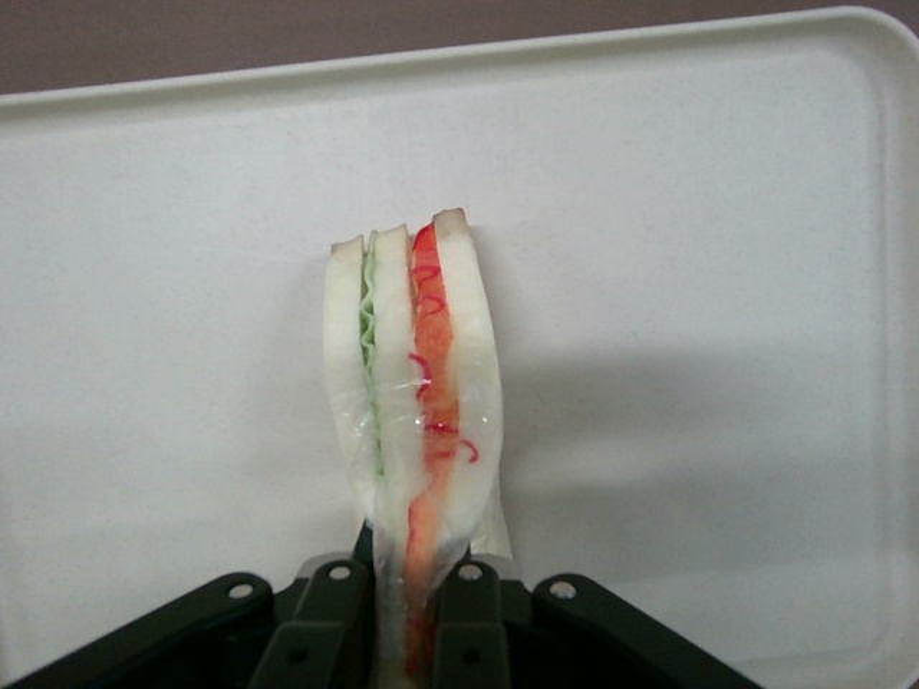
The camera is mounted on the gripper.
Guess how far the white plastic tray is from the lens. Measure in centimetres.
20.8
